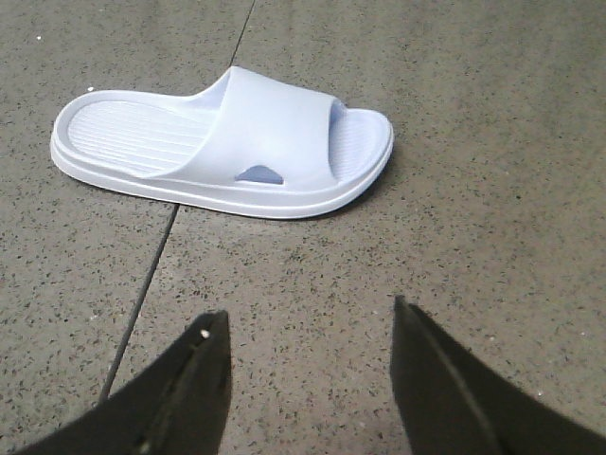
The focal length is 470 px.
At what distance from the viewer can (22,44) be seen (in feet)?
1.49

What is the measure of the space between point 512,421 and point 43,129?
39.7 cm

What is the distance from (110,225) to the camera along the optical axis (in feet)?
1.02

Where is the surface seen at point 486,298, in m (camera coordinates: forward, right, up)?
(0.282, 0.112, -0.049)

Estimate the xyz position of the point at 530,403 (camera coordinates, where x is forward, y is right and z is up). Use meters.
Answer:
(0.072, 0.035, -0.029)

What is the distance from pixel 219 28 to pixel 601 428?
18.06 inches

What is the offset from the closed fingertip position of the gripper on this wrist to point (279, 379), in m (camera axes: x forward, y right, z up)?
(0.129, -0.014, -0.053)

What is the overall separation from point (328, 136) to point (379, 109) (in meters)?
0.11

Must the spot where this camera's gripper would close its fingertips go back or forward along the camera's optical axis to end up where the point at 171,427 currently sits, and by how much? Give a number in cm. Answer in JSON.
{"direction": "back", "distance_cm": 4.3}

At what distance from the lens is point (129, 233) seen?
307 millimetres

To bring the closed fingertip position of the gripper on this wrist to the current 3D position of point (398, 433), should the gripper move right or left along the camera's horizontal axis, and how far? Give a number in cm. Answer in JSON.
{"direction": "right", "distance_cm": 4.5}

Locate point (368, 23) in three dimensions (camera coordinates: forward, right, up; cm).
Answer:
(50.6, 7.4, 20.8)

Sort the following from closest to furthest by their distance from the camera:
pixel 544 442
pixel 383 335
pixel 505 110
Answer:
1. pixel 544 442
2. pixel 383 335
3. pixel 505 110

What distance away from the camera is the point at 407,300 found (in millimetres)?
279

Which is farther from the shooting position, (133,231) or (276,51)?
(276,51)

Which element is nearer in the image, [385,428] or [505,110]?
[385,428]

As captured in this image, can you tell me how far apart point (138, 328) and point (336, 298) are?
11.4 cm

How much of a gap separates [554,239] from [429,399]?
0.27m

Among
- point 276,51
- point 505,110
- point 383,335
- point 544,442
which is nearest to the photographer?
point 544,442

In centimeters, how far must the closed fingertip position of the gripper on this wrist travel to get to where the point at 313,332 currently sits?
15.1

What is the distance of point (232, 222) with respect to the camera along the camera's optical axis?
31.6 centimetres

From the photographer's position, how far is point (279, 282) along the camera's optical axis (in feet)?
0.94

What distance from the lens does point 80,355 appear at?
0.823 ft

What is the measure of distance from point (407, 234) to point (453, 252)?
31 millimetres

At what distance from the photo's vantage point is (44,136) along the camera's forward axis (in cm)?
36.7

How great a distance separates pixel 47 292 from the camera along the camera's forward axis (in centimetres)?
27.6

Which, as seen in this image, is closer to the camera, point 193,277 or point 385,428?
point 385,428
